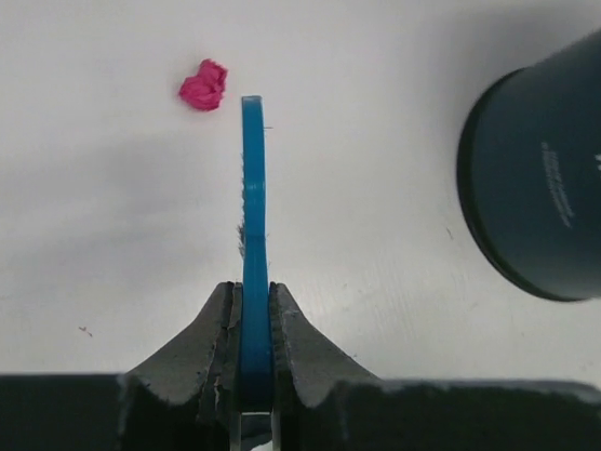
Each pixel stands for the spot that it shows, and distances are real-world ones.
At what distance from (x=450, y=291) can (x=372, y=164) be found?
0.438ft

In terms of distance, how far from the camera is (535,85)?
38.8cm

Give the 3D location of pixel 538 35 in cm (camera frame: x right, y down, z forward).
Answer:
(24.4, -19.4, 49.8)

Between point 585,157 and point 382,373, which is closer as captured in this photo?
point 585,157

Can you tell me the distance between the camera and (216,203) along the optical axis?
0.377 meters

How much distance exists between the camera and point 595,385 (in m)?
0.462

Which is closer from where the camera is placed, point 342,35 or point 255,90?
point 255,90

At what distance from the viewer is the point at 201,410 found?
0.062 metres

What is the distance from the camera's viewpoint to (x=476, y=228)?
438 mm

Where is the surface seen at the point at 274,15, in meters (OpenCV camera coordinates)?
(-0.022, -0.184, 0.413)

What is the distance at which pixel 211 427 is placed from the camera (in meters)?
0.072

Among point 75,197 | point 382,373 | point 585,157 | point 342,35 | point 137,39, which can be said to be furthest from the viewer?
point 342,35

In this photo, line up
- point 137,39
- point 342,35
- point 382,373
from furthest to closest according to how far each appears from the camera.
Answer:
point 342,35, point 382,373, point 137,39

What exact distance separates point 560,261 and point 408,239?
0.385 ft

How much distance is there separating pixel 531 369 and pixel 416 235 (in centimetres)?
16.7

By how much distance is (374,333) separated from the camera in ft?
1.326

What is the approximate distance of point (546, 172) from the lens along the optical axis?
1.154 feet

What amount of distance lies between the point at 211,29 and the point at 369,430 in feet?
1.348

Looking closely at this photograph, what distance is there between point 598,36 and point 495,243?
0.575 ft

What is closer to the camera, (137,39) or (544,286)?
(137,39)

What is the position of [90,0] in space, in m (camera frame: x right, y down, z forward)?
(-0.168, -0.181, 0.366)

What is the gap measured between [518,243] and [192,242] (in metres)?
0.269

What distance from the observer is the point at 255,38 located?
1.329 feet
